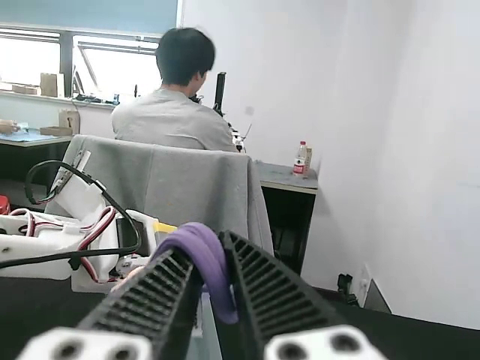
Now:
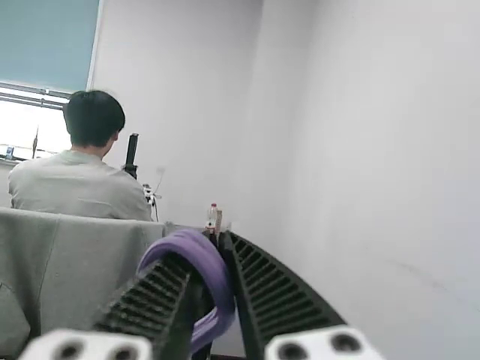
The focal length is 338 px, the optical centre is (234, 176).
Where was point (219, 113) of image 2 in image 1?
[308, 43]
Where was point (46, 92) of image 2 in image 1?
[142, 39]
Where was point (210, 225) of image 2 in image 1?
[299, 163]
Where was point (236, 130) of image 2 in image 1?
[327, 61]
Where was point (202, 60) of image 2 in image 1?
out of view
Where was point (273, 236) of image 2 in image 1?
[367, 174]
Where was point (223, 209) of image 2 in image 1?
[313, 147]
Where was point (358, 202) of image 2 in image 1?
[471, 129]
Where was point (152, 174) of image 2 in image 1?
[240, 113]
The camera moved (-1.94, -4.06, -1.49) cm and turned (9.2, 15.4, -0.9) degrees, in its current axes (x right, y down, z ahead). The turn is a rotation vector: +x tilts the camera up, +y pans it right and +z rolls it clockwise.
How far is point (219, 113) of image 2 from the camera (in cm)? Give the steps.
In image 1: (308, 43)
Lens distortion: small
Corrected for the turn = (308, 43) rotated by (-9.2, -15.4, 0.9) degrees = (216, 105)
Shift in y = 105 − 113 = -8 px, too small to triangulate
Depth by eye ≈ 212.1 cm
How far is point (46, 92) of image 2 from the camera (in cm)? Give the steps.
In image 1: (142, 39)
Lens distortion: small
Corrected for the turn = (142, 39) rotated by (-9.2, -15.4, 0.9) degrees = (44, 85)
Shift in y = 85 − 92 = -7 px, too small to triangulate
Depth by eye ≈ 210.5 cm
